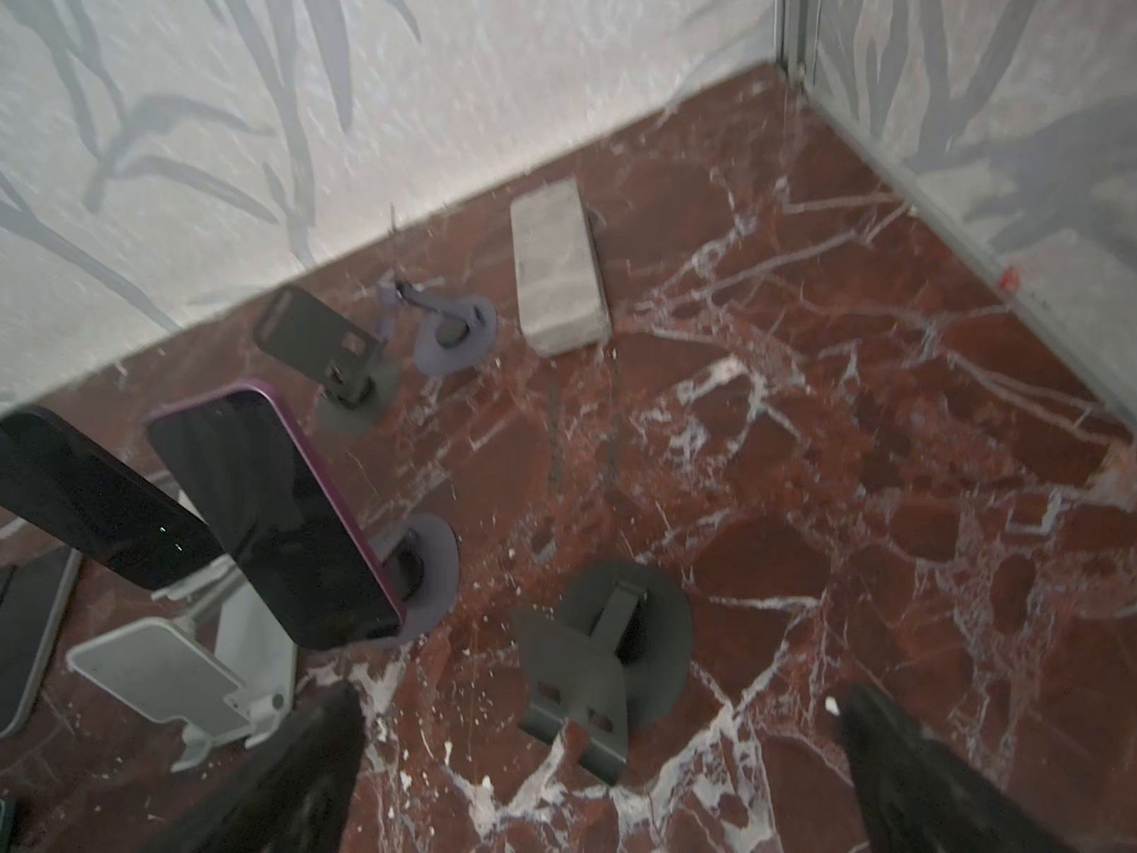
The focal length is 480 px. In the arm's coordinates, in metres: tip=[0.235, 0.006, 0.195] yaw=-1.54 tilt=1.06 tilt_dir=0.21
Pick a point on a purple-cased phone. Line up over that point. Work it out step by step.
Purple-cased phone: at (276, 510)
Spot straight below the gripper: (708, 738)
Offset right in the picture ~ -0.189 m
Offset up in the picture ~ 0.088 m
Picture right, in the arm's axes = (cos(yaw), sin(yaw)) = (cos(-1.54), sin(-1.54)) = (0.031, -1.000)
Picture up, in the arm's axes = (-sin(yaw), cos(yaw)) = (1.000, 0.031)
Move = offset right * picture right + offset up * picture up = -0.189 * (0.031, -1.000) + 0.088 * (1.000, 0.031) = (0.082, 0.192) m
Target = tip + move = (0.235, 0.006) + (0.082, 0.192) = (0.317, 0.198) m
Length of the move = sqrt(0.082**2 + 0.192**2) = 0.209 m
Lined up already (within 0.02 m)? 0.209 >= 0.02, so no
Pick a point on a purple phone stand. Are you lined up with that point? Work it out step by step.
Purple phone stand: at (428, 568)
Spot straight below the gripper: (708, 738)
Offset right in the picture ~ -0.180 m
Offset up in the picture ~ 0.095 m
Picture right, in the arm's axes = (cos(yaw), sin(yaw)) = (cos(-1.54), sin(-1.54)) = (0.031, -1.000)
Picture up, in the arm's axes = (-sin(yaw), cos(yaw)) = (1.000, 0.031)
Move = offset right * picture right + offset up * picture up = -0.180 * (0.031, -1.000) + 0.095 * (1.000, 0.031) = (0.089, 0.183) m
Target = tip + move = (0.235, 0.006) + (0.089, 0.183) = (0.324, 0.189) m
Length of the move = sqrt(0.089**2 + 0.183**2) = 0.203 m
Lined up (within 0.02 m)? 0.203 >= 0.02, so no
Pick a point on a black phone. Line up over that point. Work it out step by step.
Black phone: at (72, 503)
Spot straight below the gripper: (708, 738)
Offset right in the picture ~ -0.391 m
Offset up in the picture ~ 0.122 m
Picture right, in the arm's axes = (cos(yaw), sin(yaw)) = (cos(-1.54), sin(-1.54)) = (0.031, -1.000)
Picture up, in the arm's axes = (-sin(yaw), cos(yaw)) = (1.000, 0.031)
Move = offset right * picture right + offset up * picture up = -0.391 * (0.031, -1.000) + 0.122 * (1.000, 0.031) = (0.110, 0.395) m
Target = tip + move = (0.235, 0.006) + (0.110, 0.395) = (0.345, 0.401) m
Length of the move = sqrt(0.110**2 + 0.395**2) = 0.410 m
Lined up already (within 0.02 m)? 0.410 >= 0.02, so no
